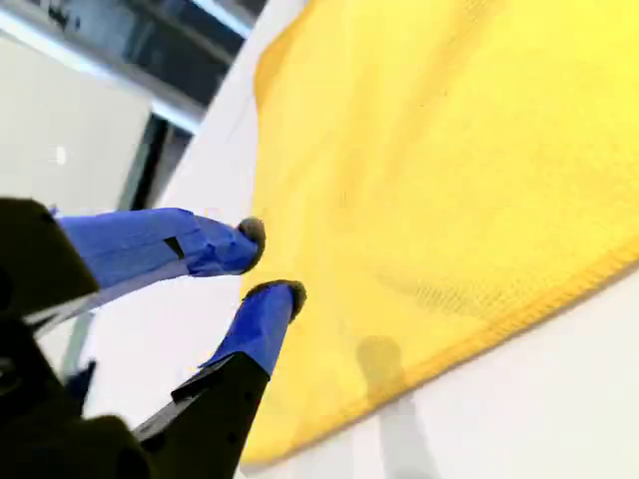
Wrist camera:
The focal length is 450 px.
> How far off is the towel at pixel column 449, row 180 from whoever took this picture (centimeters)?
Roughly 18.2 centimeters from the viewpoint.
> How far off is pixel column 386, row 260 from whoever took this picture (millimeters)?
Estimated at 193 millimeters.
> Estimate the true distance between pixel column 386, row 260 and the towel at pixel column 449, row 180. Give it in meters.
0.042 meters or so.
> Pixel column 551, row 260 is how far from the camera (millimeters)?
It's roughly 145 millimeters from the lens.
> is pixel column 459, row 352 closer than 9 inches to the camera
yes
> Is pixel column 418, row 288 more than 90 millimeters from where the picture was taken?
yes
